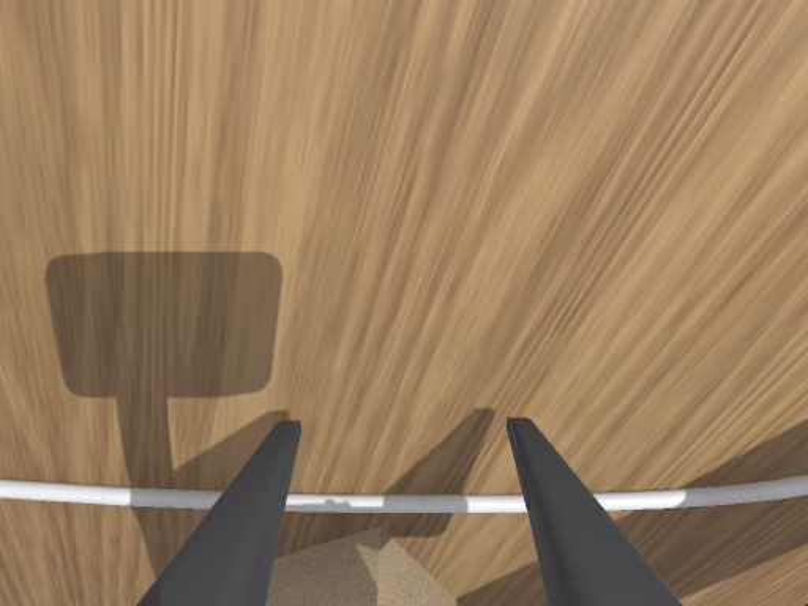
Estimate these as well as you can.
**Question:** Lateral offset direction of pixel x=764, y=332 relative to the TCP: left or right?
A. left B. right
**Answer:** B. right

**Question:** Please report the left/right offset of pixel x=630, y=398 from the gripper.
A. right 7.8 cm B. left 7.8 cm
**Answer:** A. right 7.8 cm

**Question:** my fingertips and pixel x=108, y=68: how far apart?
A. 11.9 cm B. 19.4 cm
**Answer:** A. 11.9 cm

